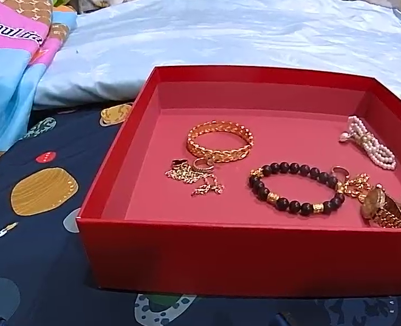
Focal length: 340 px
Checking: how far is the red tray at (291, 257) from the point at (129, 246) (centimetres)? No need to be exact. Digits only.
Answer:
7
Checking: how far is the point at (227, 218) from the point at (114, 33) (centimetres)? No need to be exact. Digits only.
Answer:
49
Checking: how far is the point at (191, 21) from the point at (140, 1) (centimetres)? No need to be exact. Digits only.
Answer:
32
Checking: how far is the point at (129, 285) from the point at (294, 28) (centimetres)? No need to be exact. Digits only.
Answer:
60
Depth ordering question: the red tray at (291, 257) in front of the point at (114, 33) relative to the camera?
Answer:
yes
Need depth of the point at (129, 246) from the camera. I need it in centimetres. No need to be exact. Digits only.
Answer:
14
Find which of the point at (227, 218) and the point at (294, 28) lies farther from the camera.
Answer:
point at (294, 28)
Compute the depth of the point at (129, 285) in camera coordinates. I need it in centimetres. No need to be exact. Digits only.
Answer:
16
